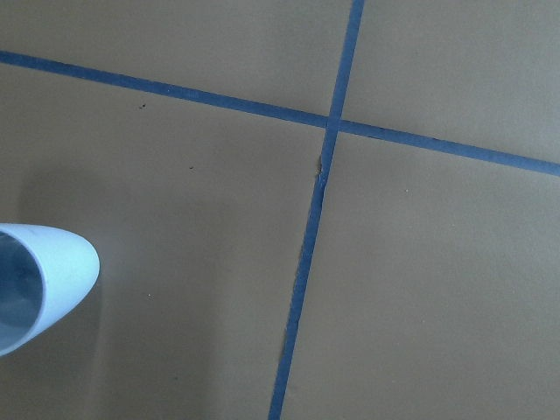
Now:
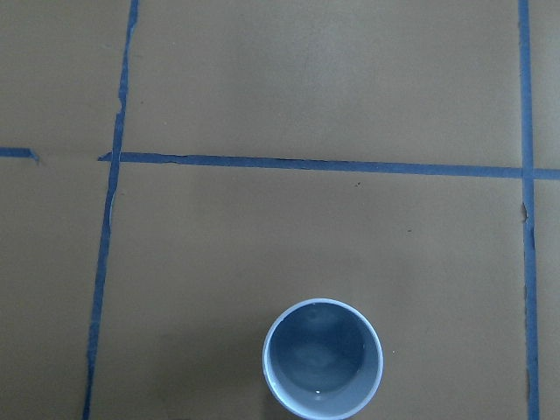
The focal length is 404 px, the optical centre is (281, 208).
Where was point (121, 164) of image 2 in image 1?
out of view
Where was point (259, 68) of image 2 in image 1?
out of view
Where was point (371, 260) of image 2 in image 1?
[142, 193]
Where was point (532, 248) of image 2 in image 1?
[319, 206]
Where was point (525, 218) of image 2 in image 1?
[319, 172]
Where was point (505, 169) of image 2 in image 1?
[309, 115]
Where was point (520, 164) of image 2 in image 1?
[327, 113]
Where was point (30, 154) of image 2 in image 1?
out of view
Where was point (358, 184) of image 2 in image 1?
[143, 105]
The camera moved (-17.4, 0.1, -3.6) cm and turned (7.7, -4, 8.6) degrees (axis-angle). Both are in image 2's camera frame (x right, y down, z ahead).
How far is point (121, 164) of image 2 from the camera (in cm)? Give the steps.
Same point in image 1: out of view, so can't triangulate
Estimated depth ≈ 40.4 cm
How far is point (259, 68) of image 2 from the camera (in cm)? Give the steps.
Same point in image 1: out of view, so can't triangulate
Estimated depth ≈ 41.1 cm
